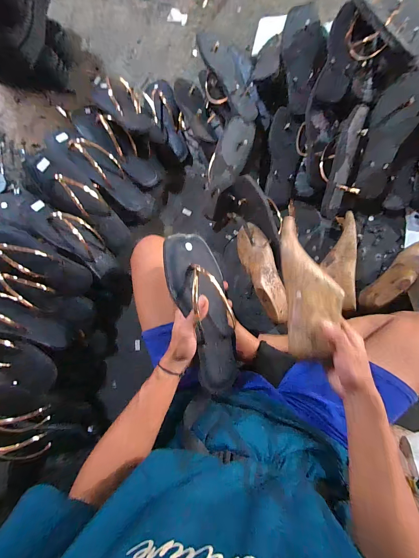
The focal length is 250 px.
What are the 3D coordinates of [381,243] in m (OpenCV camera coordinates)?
(0.419, -0.087, 0.619)

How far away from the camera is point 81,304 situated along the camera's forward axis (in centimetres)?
59.4

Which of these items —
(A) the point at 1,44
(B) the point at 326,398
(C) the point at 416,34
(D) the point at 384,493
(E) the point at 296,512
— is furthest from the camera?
(A) the point at 1,44

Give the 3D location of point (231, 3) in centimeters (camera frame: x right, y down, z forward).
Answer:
(6.5, -82.4, 75.8)

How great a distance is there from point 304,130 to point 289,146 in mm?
48

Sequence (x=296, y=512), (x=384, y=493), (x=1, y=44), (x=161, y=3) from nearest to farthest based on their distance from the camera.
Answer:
(x=296, y=512)
(x=384, y=493)
(x=1, y=44)
(x=161, y=3)

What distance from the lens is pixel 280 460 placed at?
1.173ft

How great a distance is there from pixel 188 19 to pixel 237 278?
2.670 ft

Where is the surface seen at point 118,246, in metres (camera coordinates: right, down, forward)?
(-0.220, -0.078, 0.614)

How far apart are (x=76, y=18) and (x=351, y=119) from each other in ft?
3.030

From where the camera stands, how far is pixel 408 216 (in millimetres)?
613

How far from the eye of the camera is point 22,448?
54.8cm

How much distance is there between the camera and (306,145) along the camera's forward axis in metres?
0.598

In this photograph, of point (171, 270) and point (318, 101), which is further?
point (318, 101)

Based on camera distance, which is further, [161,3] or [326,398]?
[161,3]

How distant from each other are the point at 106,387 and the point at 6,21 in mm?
932

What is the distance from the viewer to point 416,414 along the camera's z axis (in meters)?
0.547

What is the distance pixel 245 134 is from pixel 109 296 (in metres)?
0.511

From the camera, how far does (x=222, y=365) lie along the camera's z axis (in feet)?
1.381

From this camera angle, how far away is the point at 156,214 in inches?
26.89

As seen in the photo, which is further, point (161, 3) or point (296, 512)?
point (161, 3)

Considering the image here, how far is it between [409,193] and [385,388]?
1.482 ft

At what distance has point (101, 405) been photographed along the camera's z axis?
62.9cm
